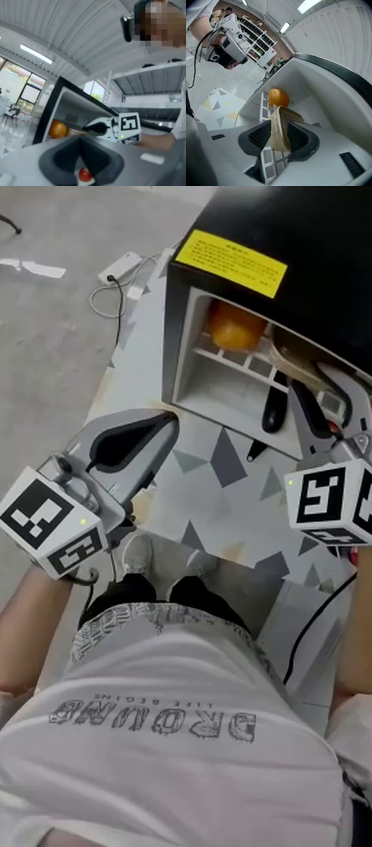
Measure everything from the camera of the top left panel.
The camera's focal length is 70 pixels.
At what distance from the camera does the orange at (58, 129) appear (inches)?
6.9 in

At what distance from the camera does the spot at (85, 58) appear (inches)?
84.9 in

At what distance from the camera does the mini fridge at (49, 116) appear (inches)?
5.7 in

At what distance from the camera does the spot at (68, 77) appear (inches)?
134.8 in

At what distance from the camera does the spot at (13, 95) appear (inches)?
81.4 in

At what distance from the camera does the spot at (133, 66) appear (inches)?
68.4 in

